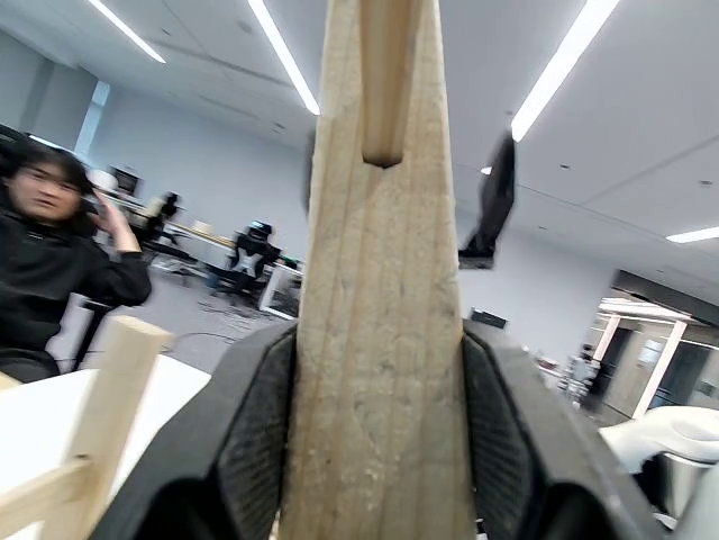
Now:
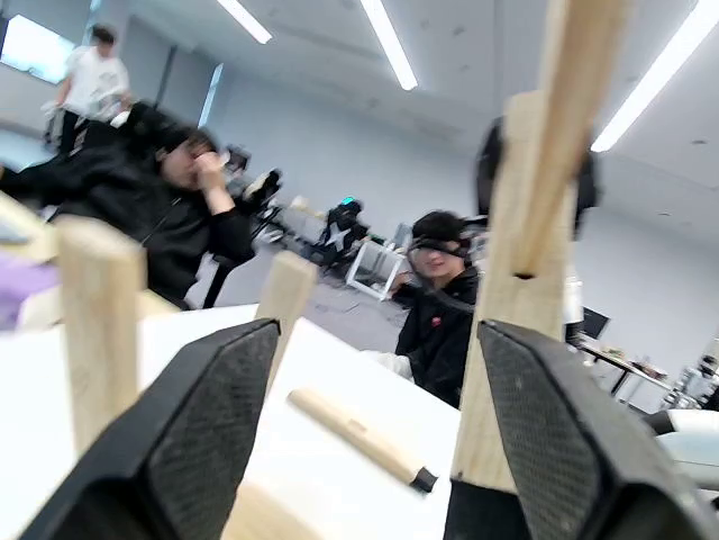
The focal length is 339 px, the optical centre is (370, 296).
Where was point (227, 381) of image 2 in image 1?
on the gripper
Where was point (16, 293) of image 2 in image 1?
out of view
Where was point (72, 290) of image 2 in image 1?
out of view
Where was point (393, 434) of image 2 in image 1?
hidden
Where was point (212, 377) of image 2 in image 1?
on the gripper
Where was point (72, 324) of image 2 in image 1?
out of view
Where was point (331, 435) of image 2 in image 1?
hidden
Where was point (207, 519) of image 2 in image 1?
on the gripper
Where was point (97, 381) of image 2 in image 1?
out of view
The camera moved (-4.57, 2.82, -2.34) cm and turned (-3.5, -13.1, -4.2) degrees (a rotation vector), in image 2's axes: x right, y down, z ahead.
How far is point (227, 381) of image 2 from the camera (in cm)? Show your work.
Match in image 1: it moves with the camera, so can't triangulate
Estimated depth ≈ 7.0 cm
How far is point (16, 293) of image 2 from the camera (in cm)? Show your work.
Match in image 1: out of view, so can't triangulate
Estimated depth ≈ 40.4 cm
